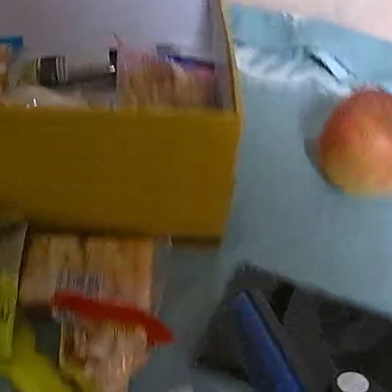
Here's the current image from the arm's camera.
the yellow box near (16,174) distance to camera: 0.231m
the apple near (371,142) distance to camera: 0.278m
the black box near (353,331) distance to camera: 0.251m
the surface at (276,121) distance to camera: 0.377m
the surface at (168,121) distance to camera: 0.200m
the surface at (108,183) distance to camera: 0.236m
